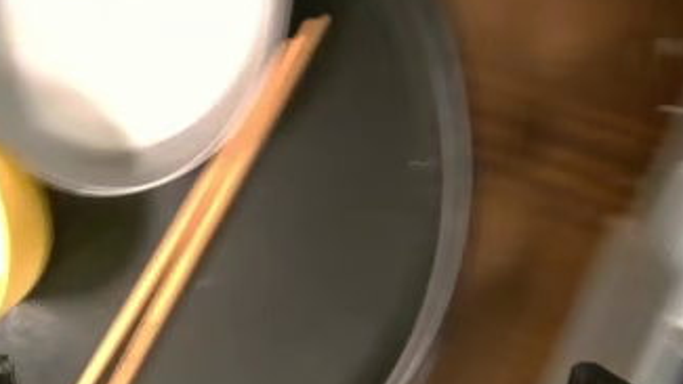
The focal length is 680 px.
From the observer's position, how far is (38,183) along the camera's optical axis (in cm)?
35.0

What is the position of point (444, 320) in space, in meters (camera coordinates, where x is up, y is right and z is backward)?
(-0.054, 0.043, -0.301)

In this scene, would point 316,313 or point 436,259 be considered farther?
point 316,313

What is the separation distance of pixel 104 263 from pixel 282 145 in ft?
0.39

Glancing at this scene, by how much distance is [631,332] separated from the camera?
0.21 m

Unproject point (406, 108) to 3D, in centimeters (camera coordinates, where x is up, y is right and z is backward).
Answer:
(3.6, 2.7, -28.7)

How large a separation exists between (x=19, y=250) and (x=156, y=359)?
0.285ft

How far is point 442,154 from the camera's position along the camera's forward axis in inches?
11.08

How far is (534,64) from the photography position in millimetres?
275

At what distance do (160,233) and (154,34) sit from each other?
0.320 feet

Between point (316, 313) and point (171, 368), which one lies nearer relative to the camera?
point (316, 313)

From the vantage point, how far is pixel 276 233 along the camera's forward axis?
0.32 m

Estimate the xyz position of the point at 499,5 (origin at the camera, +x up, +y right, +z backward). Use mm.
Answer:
(76, 63, -276)

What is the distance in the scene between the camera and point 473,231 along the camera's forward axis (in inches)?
11.50

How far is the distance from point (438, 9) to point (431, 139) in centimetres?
5.3

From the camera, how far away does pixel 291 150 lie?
306mm

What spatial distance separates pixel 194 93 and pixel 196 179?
4.1 cm

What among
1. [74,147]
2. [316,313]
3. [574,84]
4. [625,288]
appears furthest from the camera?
[74,147]

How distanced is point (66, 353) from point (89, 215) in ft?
0.26

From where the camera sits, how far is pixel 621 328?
0.23m

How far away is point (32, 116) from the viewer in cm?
34.5

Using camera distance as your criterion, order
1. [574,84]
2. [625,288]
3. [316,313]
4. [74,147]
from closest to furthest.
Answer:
[625,288]
[574,84]
[316,313]
[74,147]
